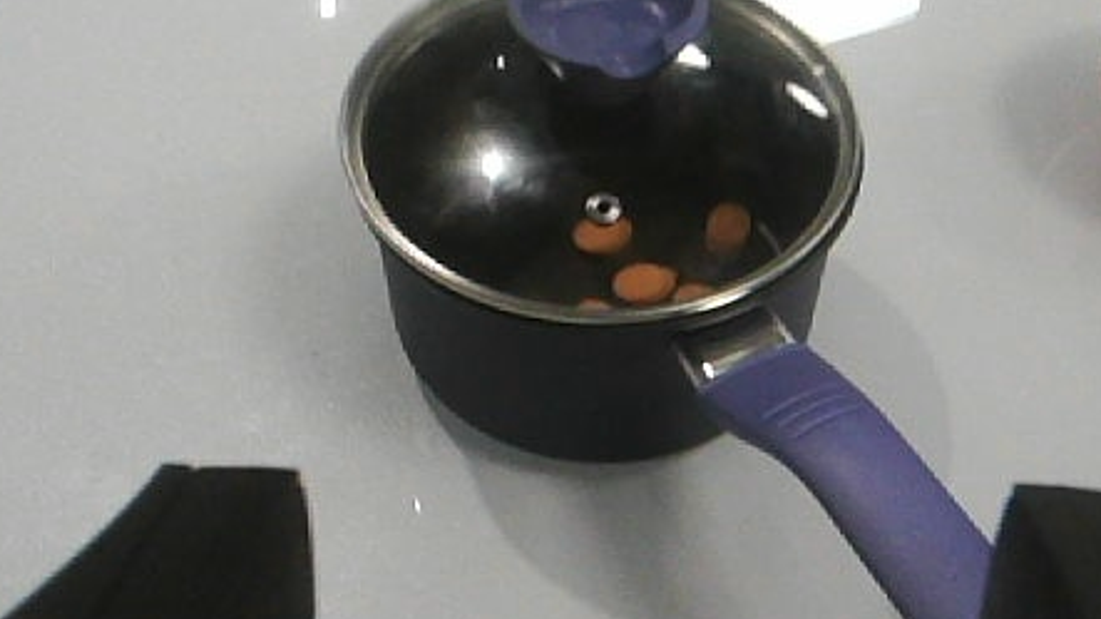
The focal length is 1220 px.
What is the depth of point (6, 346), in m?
0.45
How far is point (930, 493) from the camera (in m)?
0.31
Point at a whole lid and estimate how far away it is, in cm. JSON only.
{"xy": [607, 137], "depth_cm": 46.0}
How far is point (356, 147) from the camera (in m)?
0.39
